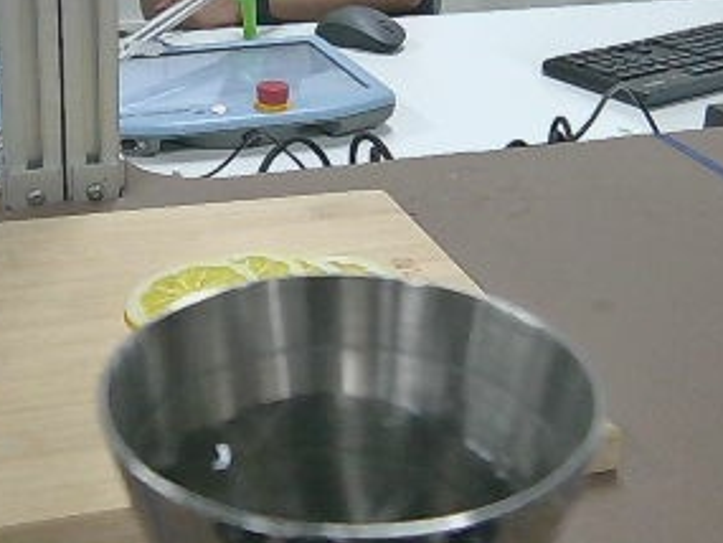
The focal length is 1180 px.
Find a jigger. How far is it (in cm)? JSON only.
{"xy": [351, 455], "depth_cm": 13.6}
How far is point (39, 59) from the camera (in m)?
0.61
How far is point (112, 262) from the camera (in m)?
0.56
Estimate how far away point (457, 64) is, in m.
1.29
